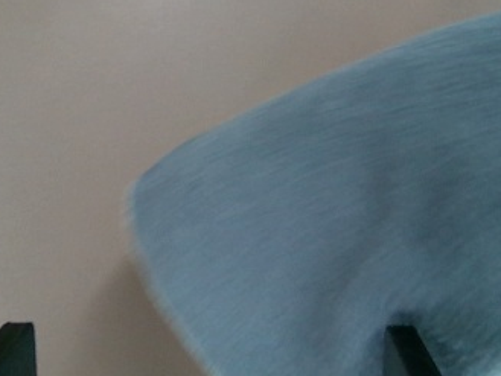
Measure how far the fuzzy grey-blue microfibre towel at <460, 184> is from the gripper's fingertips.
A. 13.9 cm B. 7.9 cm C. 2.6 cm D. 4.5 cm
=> B
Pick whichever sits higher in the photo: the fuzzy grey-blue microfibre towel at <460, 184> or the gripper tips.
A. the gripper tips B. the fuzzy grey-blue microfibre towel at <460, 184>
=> B
